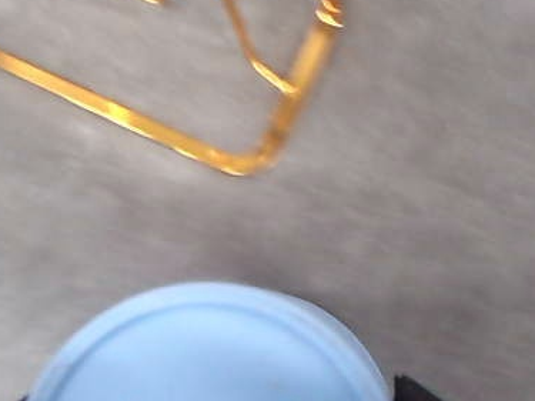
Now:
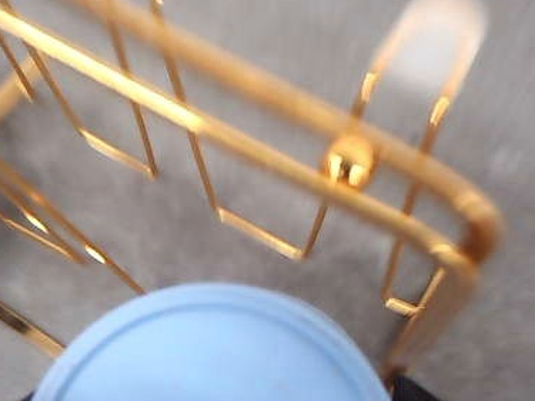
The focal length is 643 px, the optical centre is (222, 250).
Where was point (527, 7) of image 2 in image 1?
out of view
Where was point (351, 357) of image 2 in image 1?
moved
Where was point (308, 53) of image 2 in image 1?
out of view
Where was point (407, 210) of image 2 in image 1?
out of view
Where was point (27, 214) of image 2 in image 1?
out of view
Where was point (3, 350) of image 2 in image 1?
out of view
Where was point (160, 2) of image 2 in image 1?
out of view
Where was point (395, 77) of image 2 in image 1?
out of view
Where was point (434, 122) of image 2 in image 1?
out of view
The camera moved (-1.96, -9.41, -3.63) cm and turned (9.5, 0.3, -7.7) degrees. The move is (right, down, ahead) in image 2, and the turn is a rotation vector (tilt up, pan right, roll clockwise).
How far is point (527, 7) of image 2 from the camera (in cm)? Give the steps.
In image 1: out of view, so can't triangulate
Depth ≈ 31.6 cm
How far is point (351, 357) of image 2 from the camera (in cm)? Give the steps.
In image 1: it moved, so can't triangulate
Depth ≈ 9.9 cm
